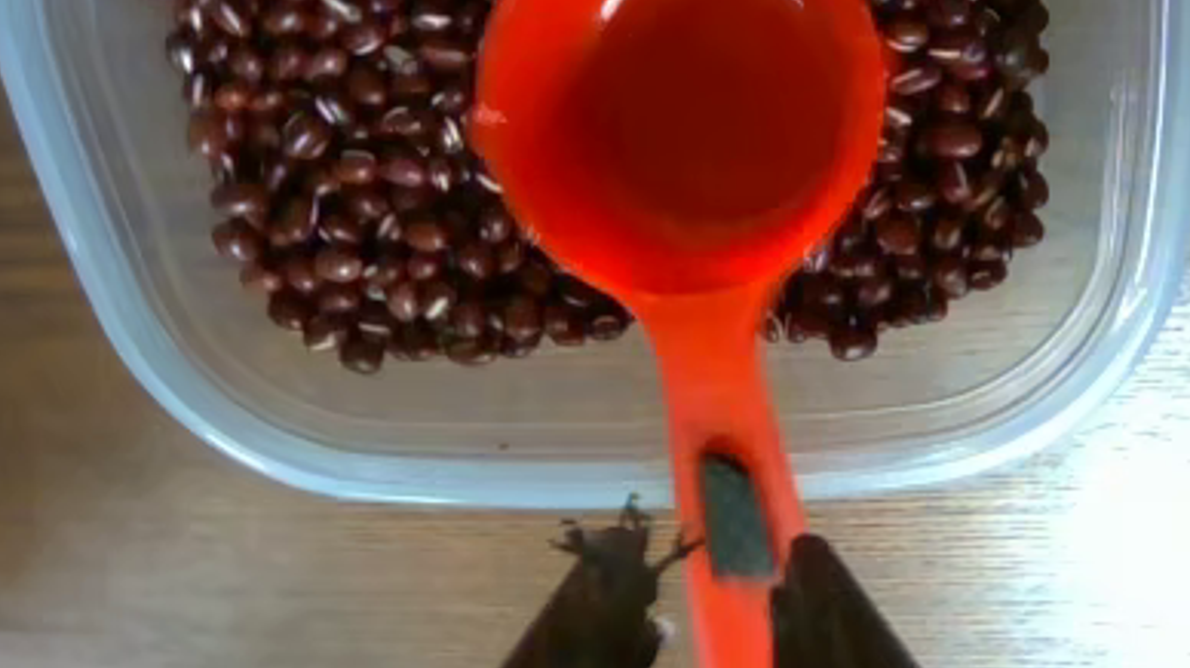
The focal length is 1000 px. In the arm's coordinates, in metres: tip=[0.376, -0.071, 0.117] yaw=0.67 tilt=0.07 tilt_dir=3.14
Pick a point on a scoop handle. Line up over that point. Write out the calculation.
Scoop handle: at (713, 390)
Going straight down, the gripper lands at: (743, 328)
Error right in the image ≈ -0.005 m
Error up in the image ≈ -0.009 m
Image right, in the arm's axes = (cos(yaw), sin(yaw)) = (cos(0.67), sin(0.67)) = (0.784, 0.621)
Image up, in the arm's axes = (-sin(yaw), cos(yaw)) = (-0.621, 0.784)
Move = error right × image right + error up × image up = -0.005 × (0.784, 0.621) + (-0.009) × (-0.621, 0.784) = (0.002, -0.010) m
New position = tip + move = (0.376, -0.071) + (0.002, -0.010) = (0.378, -0.081) m
Distance to move = √(0.002² + (-0.010)²) = 0.010 m
Already lined up (within 0.02 m)? 0.010 < 0.02, so yes
